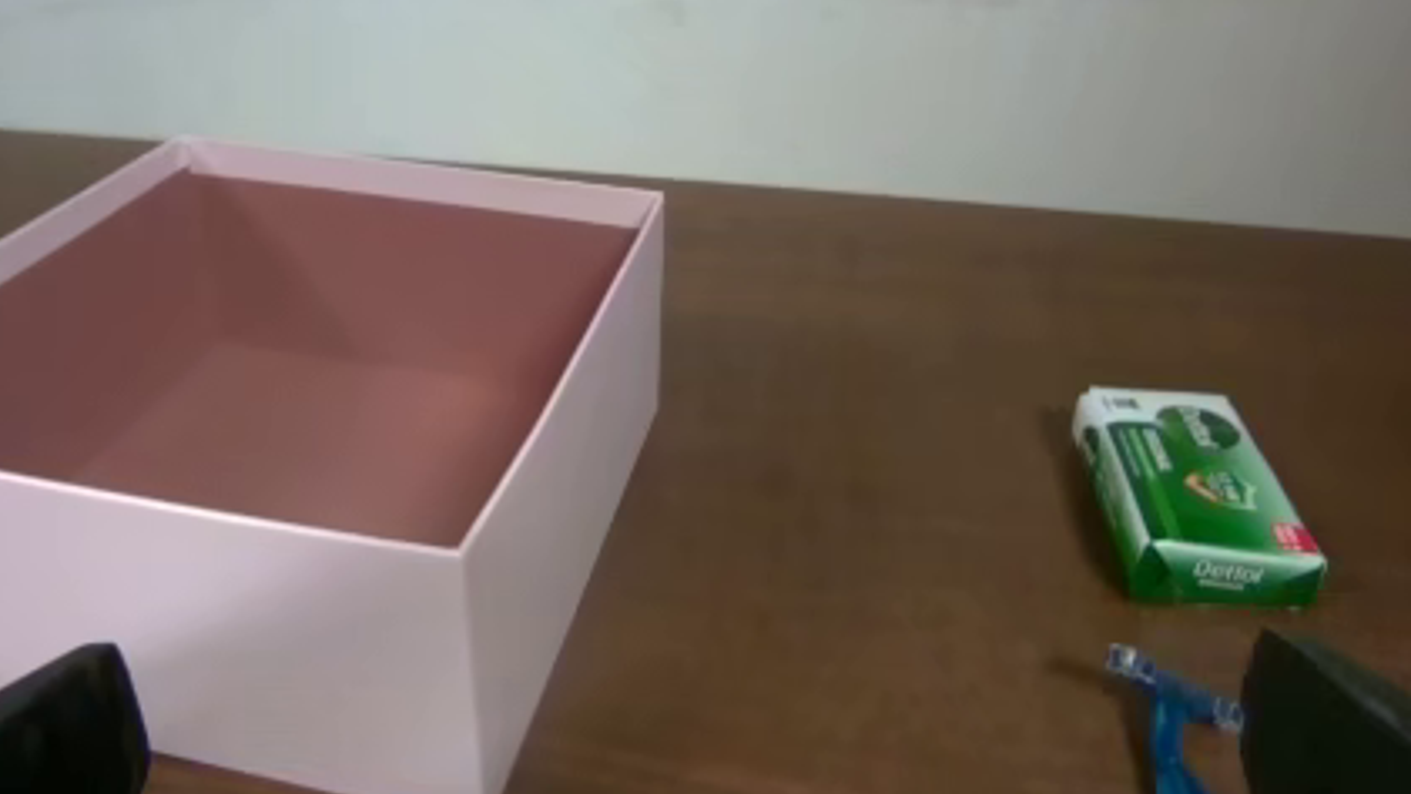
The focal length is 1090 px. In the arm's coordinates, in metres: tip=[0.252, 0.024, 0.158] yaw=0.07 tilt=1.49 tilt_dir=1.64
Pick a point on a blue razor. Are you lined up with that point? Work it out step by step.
Blue razor: at (1178, 785)
Going straight down, the gripper lands: below the image
Offset right in the image ≈ 0.139 m
Offset up in the image ≈ 0.120 m
Image right, in the arm's axes = (cos(yaw), sin(yaw)) = (cos(0.07), sin(0.07)) = (0.998, 0.070)
Image up, in the arm's axes = (-sin(yaw), cos(yaw)) = (-0.070, 0.998)
Move = offset right × image right + offset up × image up = 0.139 × (0.998, 0.070) + 0.120 × (-0.070, 0.998) = (0.130, 0.129) m
Target = tip + move = (0.252, 0.024) + (0.130, 0.129) = (0.382, 0.153) m
Distance to move = √(0.130² + 0.129²) = 0.183 m
Lined up (within 0.02 m)? 0.183 ≥ 0.02, so no
